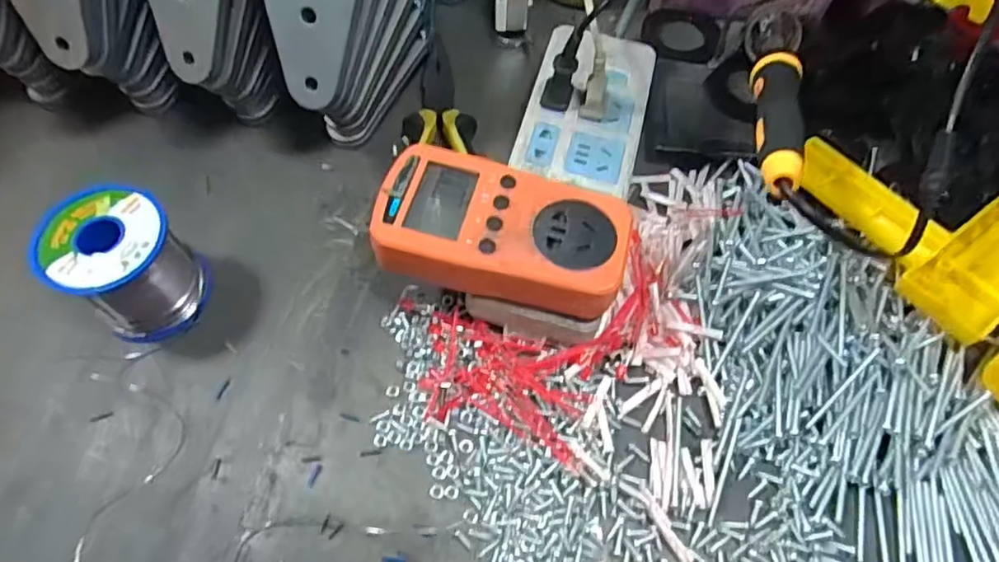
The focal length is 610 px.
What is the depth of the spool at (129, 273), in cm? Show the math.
Endpoints: (48, 210), (199, 317)
Physical span ≈ 10.3 cm
Span in the image = √((199 - 48)² + (317 - 210)²) = 185 px
Distance = focal length × physical span / span in the image = 610 × 10.3 / 185 = 34.0 cm
